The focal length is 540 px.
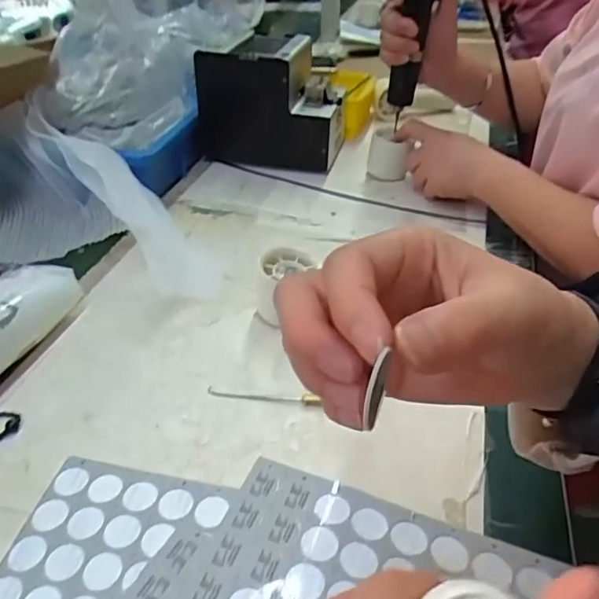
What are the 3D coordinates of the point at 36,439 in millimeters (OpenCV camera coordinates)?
(-190, 101, 387)

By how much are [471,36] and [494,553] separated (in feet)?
4.825

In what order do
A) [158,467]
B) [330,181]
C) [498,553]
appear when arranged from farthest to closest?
[330,181] → [158,467] → [498,553]

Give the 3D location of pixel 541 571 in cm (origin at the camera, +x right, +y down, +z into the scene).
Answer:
(14.1, 15.9, 31.2)

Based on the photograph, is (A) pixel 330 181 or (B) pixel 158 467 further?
(A) pixel 330 181

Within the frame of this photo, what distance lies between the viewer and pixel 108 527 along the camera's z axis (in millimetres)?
335

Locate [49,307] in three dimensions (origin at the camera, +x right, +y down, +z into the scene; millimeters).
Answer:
(-212, 7, 455)

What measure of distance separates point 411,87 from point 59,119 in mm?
480

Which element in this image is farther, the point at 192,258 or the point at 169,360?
the point at 192,258

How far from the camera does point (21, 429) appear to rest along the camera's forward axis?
394 mm

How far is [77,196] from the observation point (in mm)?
646

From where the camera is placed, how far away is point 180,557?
0.318 metres

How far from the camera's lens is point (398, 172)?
0.707 m

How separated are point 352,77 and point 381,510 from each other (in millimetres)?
687

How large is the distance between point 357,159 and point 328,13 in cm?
81.9

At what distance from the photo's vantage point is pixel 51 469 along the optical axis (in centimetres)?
36.9

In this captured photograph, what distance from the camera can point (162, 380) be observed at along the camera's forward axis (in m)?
0.429

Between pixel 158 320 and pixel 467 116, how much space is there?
623 millimetres

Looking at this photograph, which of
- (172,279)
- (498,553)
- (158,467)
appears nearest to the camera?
(498,553)

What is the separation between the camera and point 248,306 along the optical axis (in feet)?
1.652

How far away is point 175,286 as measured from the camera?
1.666 feet

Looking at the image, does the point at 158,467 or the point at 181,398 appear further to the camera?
the point at 181,398

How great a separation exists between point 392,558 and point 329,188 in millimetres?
474
